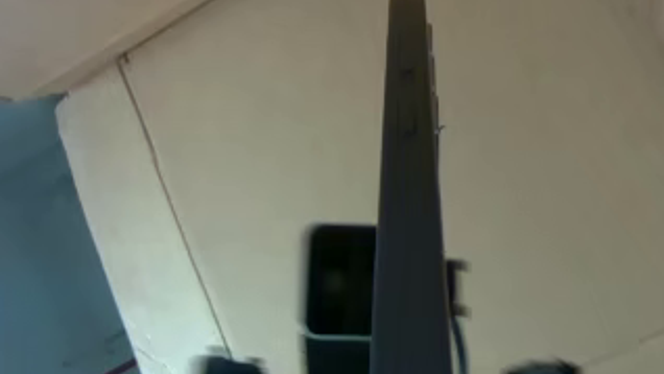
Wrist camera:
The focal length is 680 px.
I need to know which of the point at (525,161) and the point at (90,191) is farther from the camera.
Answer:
point at (90,191)
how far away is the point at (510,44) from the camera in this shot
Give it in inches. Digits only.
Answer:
32.7
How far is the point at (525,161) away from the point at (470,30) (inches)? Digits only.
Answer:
7.1
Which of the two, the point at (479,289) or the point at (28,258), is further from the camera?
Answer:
point at (28,258)
